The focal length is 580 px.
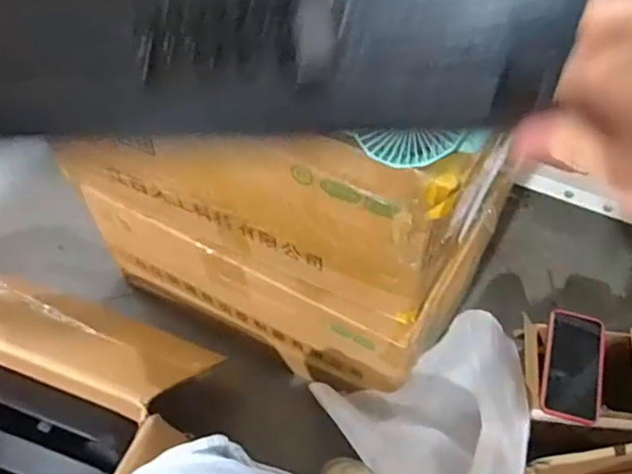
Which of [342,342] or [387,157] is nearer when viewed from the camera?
[387,157]

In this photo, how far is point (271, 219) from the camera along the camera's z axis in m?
0.69

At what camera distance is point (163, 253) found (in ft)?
2.98

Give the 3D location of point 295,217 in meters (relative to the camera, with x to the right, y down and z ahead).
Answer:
(-0.020, -0.019, 0.663)

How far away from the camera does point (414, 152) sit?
51.8 cm

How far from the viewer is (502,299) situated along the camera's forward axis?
1055 mm

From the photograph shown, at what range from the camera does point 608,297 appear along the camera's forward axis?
103.2cm

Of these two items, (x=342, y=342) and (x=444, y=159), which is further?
(x=342, y=342)

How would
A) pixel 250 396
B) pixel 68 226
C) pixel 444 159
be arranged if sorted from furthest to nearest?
pixel 68 226 → pixel 250 396 → pixel 444 159

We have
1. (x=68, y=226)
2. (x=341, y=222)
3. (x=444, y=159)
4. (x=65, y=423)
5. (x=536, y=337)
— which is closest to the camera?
(x=444, y=159)

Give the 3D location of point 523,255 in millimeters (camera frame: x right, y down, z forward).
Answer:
(423, 41, 1143)

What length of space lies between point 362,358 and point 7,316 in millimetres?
476

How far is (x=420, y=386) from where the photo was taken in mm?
888

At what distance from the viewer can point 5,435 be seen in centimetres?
73.6

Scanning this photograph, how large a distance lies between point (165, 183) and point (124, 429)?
316 mm

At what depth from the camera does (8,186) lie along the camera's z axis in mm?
1146

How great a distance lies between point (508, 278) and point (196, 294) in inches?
22.78

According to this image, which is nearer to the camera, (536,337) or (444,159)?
(444,159)

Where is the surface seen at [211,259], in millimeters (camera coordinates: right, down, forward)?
(-144, 37, 839)

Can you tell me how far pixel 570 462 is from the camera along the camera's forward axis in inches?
28.72

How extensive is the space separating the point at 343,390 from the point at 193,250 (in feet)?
1.06

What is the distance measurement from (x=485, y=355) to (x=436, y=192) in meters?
0.36

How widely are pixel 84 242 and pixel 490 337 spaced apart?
31.23 inches
